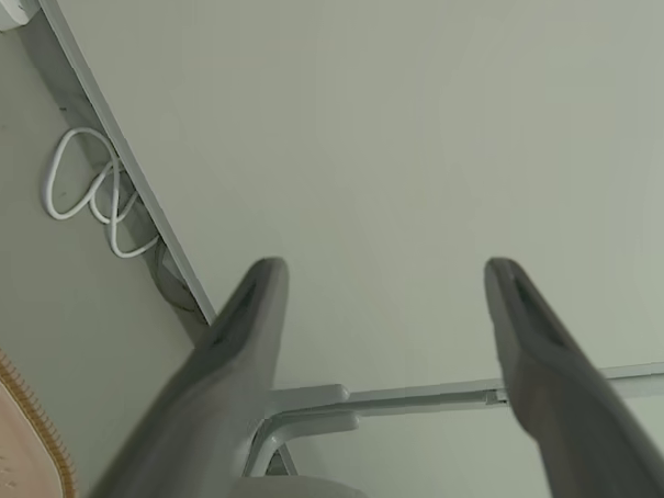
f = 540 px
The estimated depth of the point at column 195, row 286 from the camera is 85 cm.
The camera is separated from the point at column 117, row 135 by 72 cm.
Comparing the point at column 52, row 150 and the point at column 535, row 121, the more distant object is the point at column 52, row 150.
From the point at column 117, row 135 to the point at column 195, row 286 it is 25 cm.
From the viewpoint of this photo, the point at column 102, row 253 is 78 cm away.
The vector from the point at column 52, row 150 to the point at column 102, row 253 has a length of 15 cm.
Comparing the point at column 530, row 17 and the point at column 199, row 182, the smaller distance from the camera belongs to the point at column 530, row 17.
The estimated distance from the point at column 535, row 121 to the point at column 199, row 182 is 44 cm.
